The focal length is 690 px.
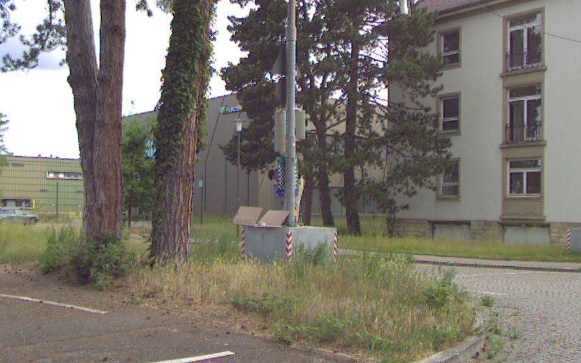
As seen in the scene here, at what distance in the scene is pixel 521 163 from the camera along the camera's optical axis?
37.1 meters

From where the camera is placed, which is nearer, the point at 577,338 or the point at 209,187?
the point at 577,338

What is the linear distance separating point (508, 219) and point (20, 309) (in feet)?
108

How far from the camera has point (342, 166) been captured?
3451cm

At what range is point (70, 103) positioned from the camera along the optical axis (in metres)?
12.2

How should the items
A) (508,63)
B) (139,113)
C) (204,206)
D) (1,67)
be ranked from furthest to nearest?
(204,206), (139,113), (508,63), (1,67)

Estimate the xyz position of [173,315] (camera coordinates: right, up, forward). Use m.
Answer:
(-1.46, -1.61, 8.51)

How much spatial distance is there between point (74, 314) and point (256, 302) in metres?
2.30

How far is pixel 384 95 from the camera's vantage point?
43164 millimetres

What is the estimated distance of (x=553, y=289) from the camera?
13.8 meters

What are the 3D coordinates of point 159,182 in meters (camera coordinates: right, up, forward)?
(-2.35, -0.01, 12.18)

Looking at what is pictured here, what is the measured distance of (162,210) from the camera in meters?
12.1

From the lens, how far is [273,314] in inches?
328

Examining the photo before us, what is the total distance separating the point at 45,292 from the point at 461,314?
5709 millimetres

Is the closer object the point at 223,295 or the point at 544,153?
the point at 223,295

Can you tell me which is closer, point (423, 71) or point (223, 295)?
point (223, 295)

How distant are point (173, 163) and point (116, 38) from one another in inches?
91.7

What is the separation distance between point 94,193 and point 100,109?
1466mm

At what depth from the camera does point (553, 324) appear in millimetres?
9888

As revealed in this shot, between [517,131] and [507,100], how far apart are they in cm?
169

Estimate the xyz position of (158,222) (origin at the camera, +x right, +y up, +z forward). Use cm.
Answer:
(-235, -70, 1210)

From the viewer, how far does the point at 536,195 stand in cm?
3630

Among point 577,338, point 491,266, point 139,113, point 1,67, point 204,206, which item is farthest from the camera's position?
point 204,206
